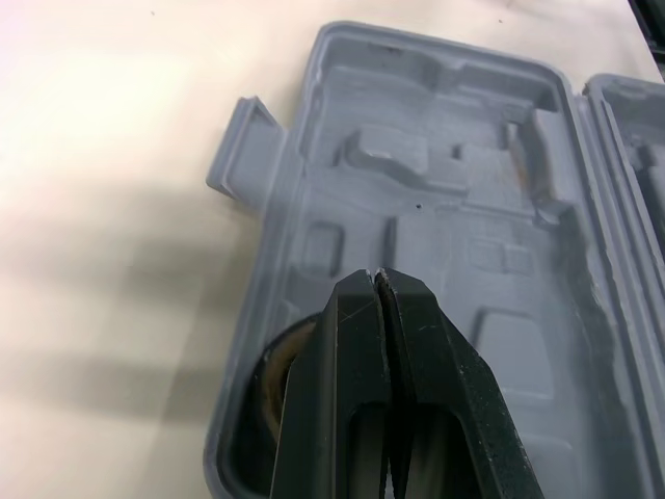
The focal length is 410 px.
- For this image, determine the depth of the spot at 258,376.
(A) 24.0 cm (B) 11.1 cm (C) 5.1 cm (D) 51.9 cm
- B
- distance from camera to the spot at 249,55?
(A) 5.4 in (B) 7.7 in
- B
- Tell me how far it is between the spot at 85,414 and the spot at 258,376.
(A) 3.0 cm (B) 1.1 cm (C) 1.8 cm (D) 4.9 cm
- D
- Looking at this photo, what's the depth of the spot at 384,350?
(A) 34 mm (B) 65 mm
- B
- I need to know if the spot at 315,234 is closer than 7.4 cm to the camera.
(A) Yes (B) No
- B
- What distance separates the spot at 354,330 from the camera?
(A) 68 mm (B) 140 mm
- A
